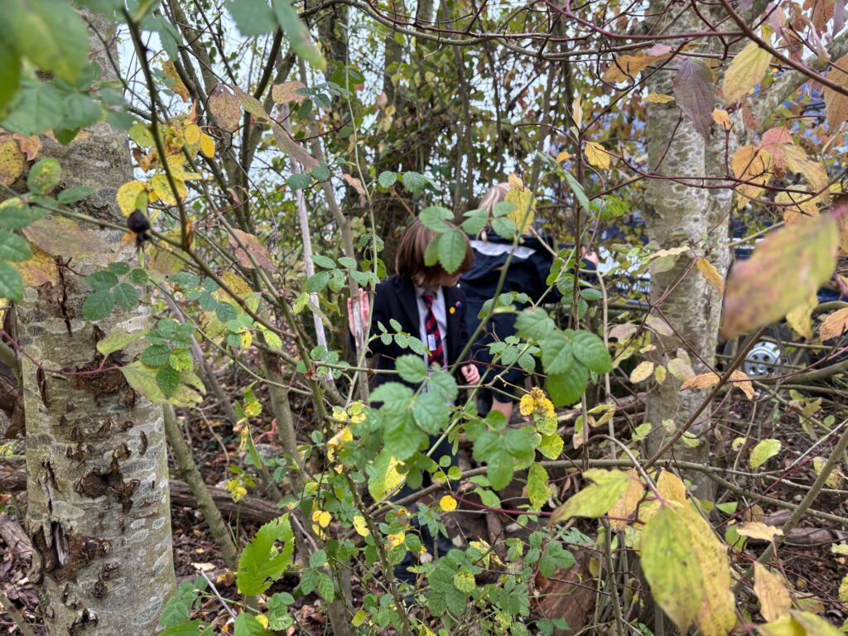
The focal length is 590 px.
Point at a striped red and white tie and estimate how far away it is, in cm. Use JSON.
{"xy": [432, 333], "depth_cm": 196.4}
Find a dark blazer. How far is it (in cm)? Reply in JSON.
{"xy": [408, 318], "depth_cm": 189.7}
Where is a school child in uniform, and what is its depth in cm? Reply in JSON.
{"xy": [424, 320], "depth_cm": 194.8}
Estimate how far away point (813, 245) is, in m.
0.595
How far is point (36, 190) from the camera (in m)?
0.760
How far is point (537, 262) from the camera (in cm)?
229.4
